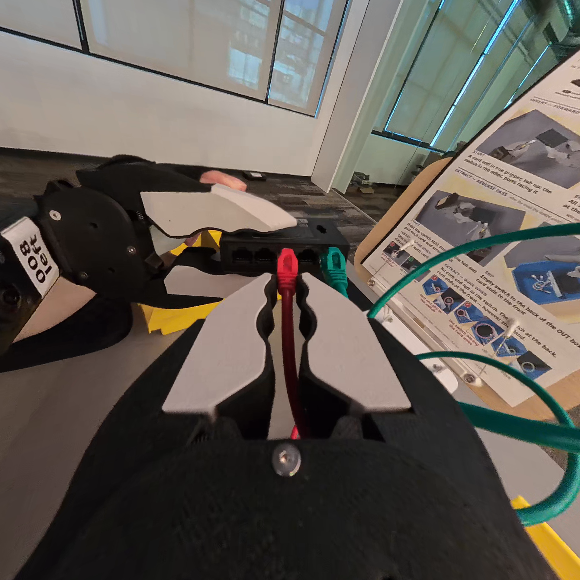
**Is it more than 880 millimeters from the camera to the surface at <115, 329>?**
no

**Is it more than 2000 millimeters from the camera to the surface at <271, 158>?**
yes

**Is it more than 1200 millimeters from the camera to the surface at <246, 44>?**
yes

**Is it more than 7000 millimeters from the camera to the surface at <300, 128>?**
no

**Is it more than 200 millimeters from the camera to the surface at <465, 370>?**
yes

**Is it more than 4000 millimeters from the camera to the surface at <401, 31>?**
no

